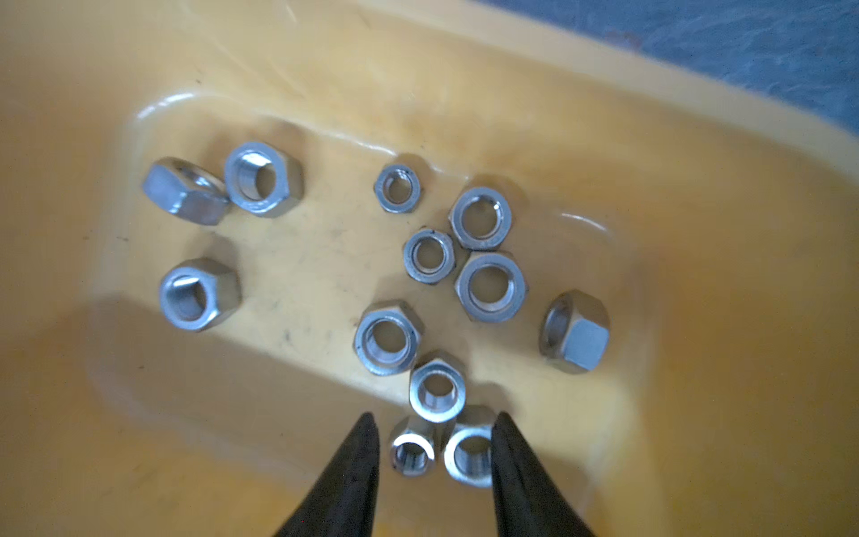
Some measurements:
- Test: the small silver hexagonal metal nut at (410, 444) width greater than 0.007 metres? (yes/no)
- yes
